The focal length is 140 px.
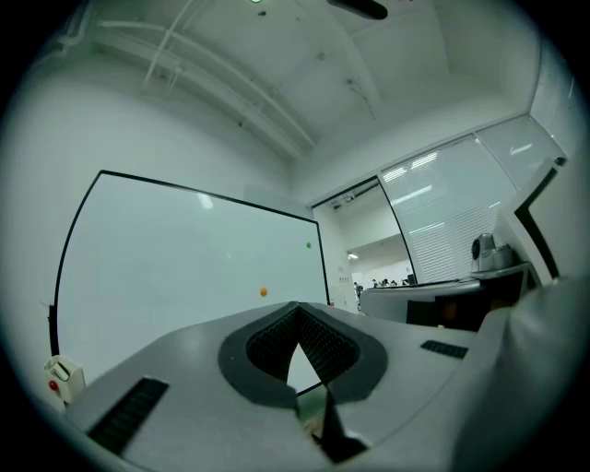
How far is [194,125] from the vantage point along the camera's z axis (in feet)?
3.396

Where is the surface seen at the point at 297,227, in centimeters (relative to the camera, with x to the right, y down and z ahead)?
(0.3, -4.2, 76.4)

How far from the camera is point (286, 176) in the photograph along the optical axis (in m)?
2.176

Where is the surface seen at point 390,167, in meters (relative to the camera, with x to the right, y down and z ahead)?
(1.009, -0.731, 1.250)

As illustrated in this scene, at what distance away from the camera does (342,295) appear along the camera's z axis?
196.8cm

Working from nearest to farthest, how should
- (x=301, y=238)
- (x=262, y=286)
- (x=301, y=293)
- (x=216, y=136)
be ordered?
(x=262, y=286)
(x=301, y=293)
(x=301, y=238)
(x=216, y=136)

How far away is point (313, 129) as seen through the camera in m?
1.938

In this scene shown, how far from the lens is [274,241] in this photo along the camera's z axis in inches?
25.27

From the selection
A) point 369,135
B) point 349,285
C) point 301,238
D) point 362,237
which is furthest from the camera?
point 362,237

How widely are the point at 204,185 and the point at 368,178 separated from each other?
164.5 centimetres

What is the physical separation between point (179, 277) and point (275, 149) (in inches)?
91.82

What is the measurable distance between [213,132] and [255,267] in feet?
5.408

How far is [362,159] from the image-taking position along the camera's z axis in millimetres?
1503

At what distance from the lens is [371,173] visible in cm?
138.3

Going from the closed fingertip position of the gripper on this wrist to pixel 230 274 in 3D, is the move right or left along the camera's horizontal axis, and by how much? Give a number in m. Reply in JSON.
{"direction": "left", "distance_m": 0.252}

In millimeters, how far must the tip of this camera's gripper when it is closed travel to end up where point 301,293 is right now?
559

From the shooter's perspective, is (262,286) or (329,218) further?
(329,218)

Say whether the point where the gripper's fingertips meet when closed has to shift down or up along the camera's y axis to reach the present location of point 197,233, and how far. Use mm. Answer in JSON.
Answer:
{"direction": "up", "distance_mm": 58}

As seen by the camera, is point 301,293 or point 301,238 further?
point 301,238

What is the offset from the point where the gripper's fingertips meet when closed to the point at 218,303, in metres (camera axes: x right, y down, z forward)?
(-0.275, 0.184, 0.303)

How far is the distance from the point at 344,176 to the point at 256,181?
1.076 metres

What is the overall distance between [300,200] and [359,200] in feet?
7.587

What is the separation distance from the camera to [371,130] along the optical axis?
1.482 metres

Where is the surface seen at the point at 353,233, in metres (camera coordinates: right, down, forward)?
(1.444, -0.031, 3.395)

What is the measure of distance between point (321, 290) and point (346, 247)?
2.938 m

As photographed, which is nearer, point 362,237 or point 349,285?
point 349,285

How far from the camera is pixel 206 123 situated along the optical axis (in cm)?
116.2
